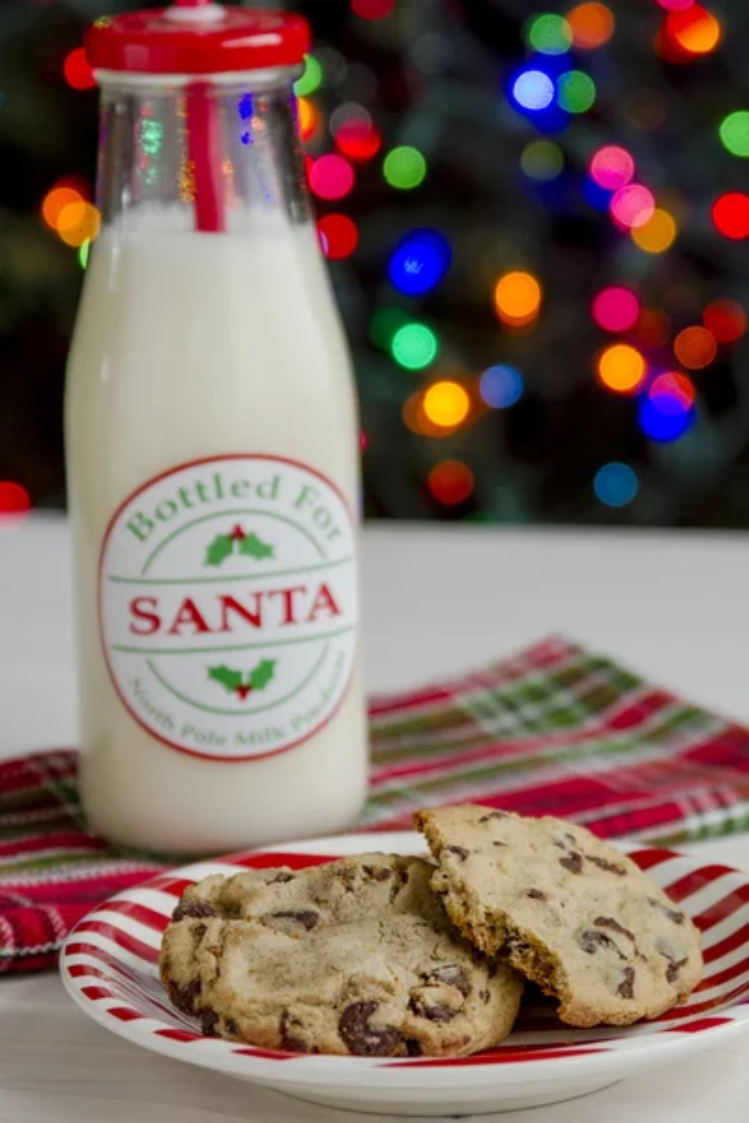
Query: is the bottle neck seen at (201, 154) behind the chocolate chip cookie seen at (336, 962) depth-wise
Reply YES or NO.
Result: YES
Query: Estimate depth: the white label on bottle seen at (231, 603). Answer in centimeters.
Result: 66.4 cm or so.
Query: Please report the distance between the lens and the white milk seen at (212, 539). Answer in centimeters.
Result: 65.9 cm.
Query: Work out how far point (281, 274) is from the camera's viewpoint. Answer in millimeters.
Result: Around 672 mm.
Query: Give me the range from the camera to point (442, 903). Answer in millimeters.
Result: Close to 561 mm.
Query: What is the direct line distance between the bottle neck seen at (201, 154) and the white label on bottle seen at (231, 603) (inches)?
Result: It comes to 4.0 in.
